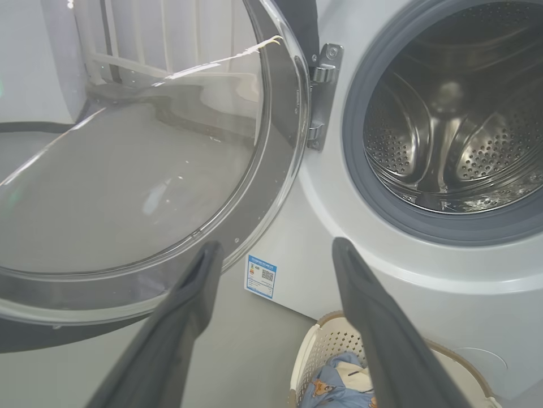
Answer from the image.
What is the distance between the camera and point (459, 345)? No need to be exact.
The camera is 46 centimetres from point (459, 345).

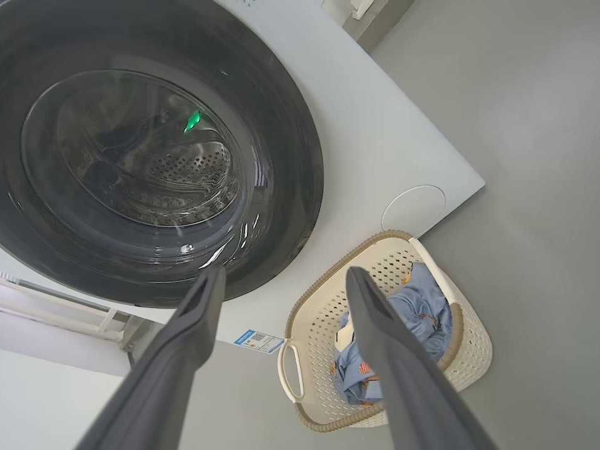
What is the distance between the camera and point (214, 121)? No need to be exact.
The camera is 36 centimetres from point (214, 121).

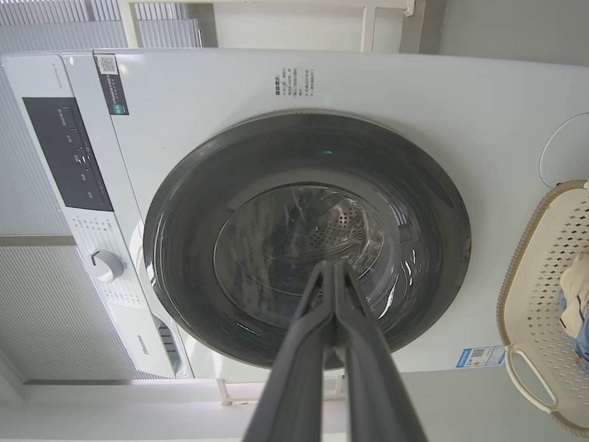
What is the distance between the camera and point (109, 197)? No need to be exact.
The camera is 43 centimetres from point (109, 197).

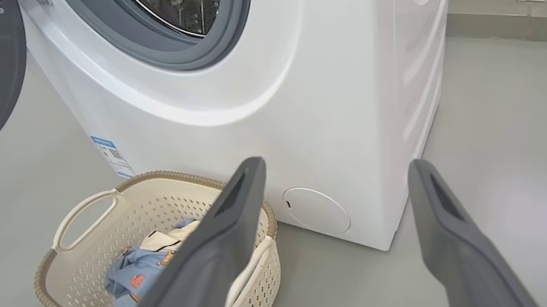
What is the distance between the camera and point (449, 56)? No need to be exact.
The camera is 89 centimetres from point (449, 56).

